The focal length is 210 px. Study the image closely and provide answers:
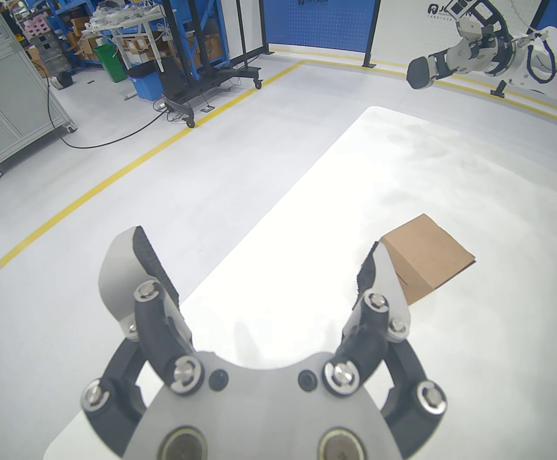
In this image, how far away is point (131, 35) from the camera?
1.85 meters

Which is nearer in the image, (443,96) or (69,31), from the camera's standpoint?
(443,96)

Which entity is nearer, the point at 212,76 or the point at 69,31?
the point at 212,76

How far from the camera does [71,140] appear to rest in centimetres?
198.1

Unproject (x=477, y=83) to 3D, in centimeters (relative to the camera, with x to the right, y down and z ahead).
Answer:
(226.5, -160.5, 198.5)

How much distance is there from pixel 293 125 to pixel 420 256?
181.5 centimetres

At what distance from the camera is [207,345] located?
0.857 ft

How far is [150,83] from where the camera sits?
7.491ft

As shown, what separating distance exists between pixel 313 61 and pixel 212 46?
135.7 centimetres

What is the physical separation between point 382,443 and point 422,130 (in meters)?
0.71

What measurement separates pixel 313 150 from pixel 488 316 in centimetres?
146.8

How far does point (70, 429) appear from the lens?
208 mm

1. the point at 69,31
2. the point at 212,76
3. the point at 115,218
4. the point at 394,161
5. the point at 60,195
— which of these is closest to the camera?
the point at 394,161

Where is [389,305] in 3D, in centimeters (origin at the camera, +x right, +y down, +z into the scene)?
(5.1, 3.0, 8.4)

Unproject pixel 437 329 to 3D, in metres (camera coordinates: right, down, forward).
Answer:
(0.229, 0.127, 0.265)

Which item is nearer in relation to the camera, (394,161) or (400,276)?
(400,276)

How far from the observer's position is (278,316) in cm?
28.2

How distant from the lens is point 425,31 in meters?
1.94

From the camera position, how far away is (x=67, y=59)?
10.371 feet

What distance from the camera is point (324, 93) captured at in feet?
6.97

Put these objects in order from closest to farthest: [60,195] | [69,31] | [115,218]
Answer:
[115,218] → [60,195] → [69,31]

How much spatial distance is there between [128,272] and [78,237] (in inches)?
61.77

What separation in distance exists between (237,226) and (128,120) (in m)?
1.97
